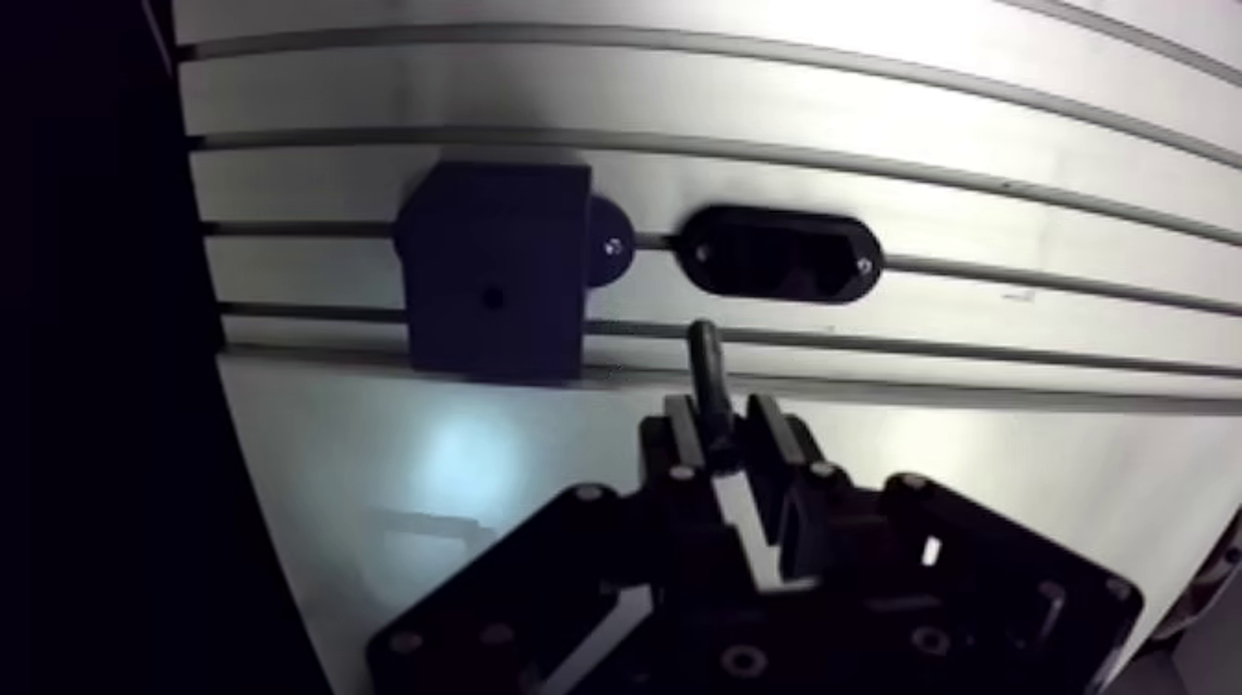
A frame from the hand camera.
1. would the dark blue block be more than 30 mm across
Write 1 for yes and 0 for no.
1
2. What would you say the width of the black oval holder is? Report lengths in millimetres. Number only.
43
